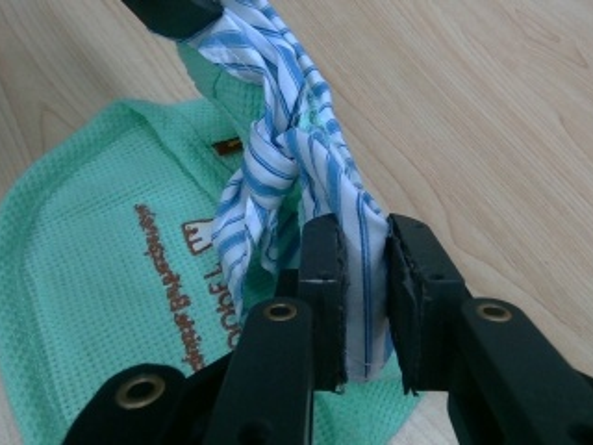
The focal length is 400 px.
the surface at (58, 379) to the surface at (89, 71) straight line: 0.154 meters
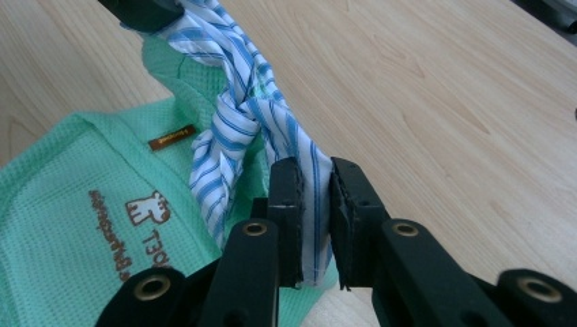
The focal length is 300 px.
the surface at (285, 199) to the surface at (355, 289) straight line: 0.131 meters
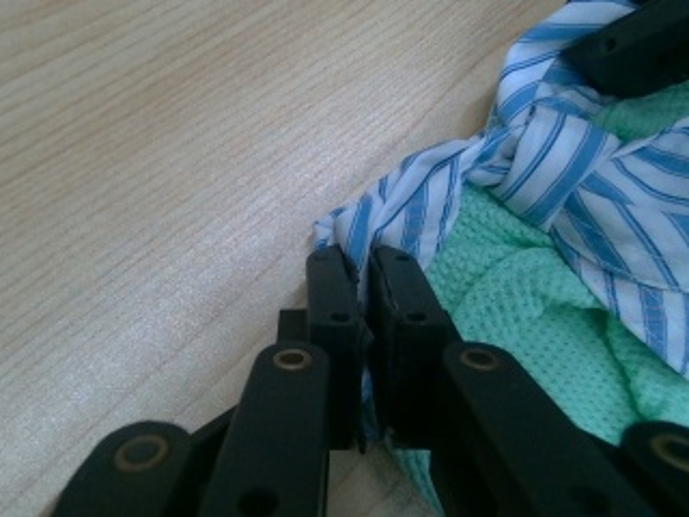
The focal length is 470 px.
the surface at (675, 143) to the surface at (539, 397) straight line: 0.078 meters
